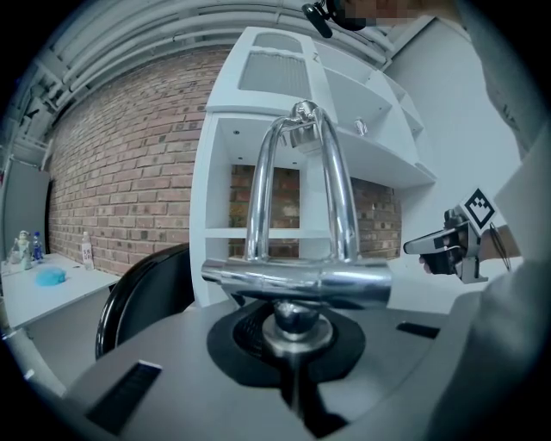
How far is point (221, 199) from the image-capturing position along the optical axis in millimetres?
315

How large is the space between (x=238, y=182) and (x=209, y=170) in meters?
0.308

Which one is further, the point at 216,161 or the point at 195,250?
the point at 216,161

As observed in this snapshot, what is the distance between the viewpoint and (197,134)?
0.474 metres

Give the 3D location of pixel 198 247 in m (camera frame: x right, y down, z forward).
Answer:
(-0.135, 0.045, 0.200)

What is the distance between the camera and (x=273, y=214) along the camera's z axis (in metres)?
0.533

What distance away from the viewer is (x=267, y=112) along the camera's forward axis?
223 mm

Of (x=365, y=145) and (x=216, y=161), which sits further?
(x=365, y=145)

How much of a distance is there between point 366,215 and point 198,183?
0.761 metres

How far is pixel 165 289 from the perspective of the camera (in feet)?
0.454

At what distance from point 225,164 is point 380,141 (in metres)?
0.683

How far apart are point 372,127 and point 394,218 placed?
0.582m

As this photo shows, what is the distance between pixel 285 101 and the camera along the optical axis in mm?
222

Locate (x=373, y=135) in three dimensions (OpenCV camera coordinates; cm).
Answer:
(47.9, -43.0, 49.2)

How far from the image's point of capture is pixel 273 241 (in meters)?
0.533

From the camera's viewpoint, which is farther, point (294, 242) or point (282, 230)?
point (294, 242)

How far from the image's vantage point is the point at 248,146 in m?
0.324

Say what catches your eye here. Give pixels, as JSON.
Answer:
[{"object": "cross bar", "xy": [296, 282]}]
